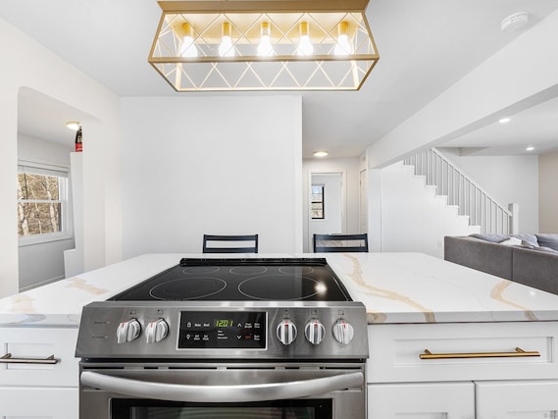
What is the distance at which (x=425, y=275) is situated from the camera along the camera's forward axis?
1.15 meters

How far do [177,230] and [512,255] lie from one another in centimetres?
322

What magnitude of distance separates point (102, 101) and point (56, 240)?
330cm

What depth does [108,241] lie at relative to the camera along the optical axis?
2.75 m

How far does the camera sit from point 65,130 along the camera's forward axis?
4039 millimetres

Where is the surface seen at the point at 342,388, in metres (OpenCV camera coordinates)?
(0.16, 0.45, 0.72)

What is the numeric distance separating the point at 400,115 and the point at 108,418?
12.2 feet

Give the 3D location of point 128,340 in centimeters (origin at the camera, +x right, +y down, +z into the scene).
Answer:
(-38, 33, 73)

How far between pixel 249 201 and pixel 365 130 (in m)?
2.30

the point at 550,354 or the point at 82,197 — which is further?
the point at 82,197

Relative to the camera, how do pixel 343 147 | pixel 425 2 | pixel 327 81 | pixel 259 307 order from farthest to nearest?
pixel 343 147, pixel 327 81, pixel 425 2, pixel 259 307

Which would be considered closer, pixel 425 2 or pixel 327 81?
pixel 425 2

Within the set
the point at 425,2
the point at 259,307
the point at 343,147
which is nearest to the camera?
the point at 259,307

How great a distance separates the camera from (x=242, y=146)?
287 centimetres

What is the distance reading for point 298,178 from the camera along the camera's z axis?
9.39ft

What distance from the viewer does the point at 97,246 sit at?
2.75 metres

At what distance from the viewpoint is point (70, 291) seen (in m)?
0.96

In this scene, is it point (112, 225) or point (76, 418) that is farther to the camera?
point (112, 225)

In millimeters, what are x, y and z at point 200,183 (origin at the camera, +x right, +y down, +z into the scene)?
(-782, -255, 2875)

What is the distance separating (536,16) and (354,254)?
169cm

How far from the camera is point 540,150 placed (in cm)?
574

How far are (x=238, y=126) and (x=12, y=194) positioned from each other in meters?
1.81

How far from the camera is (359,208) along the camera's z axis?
256 inches
